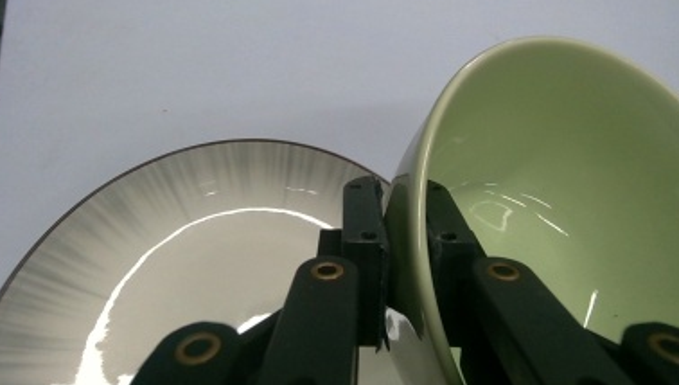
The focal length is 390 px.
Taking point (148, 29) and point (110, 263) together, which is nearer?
point (110, 263)

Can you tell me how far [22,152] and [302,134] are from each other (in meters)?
0.144

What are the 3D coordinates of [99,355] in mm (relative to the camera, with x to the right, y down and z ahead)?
(-94, 64, 155)

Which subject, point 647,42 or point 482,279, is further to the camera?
point 647,42

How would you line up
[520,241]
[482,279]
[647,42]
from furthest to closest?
1. [647,42]
2. [520,241]
3. [482,279]

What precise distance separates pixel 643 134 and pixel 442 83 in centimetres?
18.9

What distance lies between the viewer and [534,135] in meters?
0.124

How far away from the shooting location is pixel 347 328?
0.186 feet

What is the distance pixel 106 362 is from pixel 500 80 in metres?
0.173

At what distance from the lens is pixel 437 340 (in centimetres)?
6.7

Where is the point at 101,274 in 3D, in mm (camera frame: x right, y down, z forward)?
(-99, 34, 165)

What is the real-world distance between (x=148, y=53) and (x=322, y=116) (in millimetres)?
118

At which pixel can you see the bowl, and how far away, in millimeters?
(581, 179), 131 millimeters

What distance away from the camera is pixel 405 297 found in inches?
3.02

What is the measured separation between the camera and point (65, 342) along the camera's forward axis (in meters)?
0.151

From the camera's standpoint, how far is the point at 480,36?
0.327 metres

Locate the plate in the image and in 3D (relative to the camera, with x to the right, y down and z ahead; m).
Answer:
[187,232], at (-0.071, 0.019, 0.186)

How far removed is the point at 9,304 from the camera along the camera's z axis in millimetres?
139

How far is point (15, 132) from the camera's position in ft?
0.674
